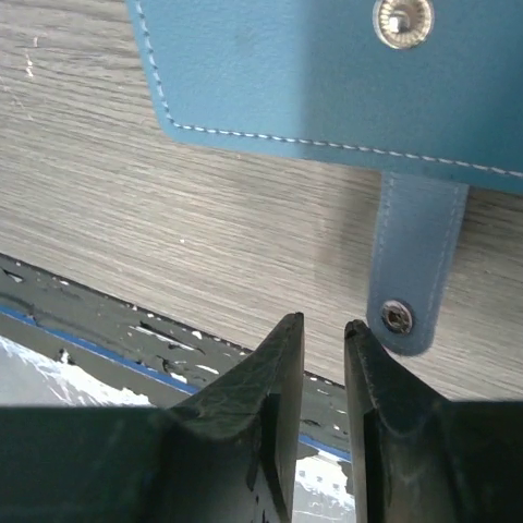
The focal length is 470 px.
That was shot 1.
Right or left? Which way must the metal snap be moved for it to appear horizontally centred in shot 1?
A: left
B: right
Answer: A
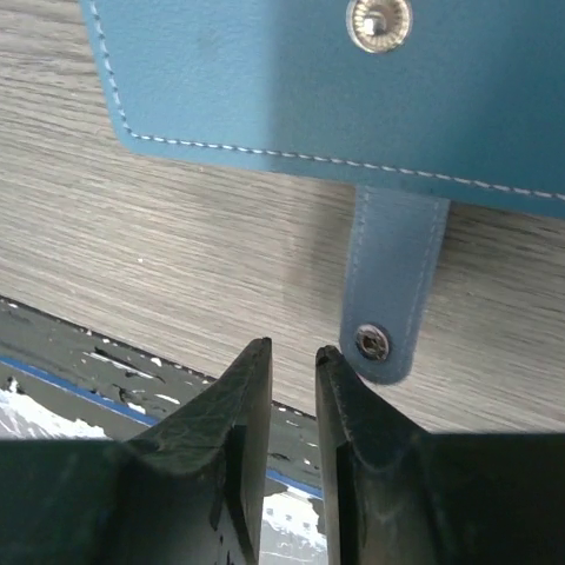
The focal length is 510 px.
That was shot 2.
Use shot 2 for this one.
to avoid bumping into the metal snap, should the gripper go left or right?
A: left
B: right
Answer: A
